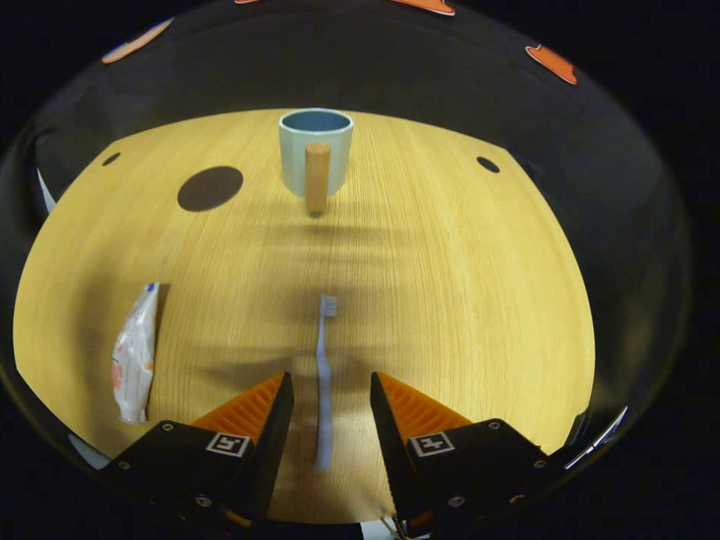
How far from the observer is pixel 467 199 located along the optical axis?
30.8cm

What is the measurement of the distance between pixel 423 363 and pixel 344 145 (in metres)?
0.242

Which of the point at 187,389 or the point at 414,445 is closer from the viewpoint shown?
the point at 414,445

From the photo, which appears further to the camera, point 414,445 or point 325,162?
point 325,162

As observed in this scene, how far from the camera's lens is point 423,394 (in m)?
0.114

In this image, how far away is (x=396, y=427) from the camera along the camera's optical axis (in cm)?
8.4

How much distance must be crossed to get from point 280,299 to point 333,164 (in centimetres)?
16.0

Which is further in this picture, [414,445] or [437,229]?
[437,229]

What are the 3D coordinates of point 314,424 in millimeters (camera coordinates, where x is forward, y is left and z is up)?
(145, 30, -134)

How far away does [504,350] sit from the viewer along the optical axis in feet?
0.669

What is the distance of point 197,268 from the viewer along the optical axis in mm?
189

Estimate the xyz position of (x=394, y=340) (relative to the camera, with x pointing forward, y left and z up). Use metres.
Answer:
(0.192, -0.030, -0.067)

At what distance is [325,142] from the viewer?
0.192 meters

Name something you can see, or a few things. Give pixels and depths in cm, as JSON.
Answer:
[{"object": "pale blue toothbrush", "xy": [323, 376], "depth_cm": 16.5}, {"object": "white toothpaste tube", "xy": [135, 353], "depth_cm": 12.0}, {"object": "wooden desk", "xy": [446, 299], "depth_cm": 22.1}, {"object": "light blue cup", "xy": [316, 154], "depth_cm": 16.4}, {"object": "dark round coaster", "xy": [210, 188], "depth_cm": 24.2}]

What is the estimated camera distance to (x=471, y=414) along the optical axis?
167 mm

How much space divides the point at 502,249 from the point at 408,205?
13.8 cm

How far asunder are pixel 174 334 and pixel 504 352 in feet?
1.038

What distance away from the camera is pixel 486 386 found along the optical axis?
18.2cm
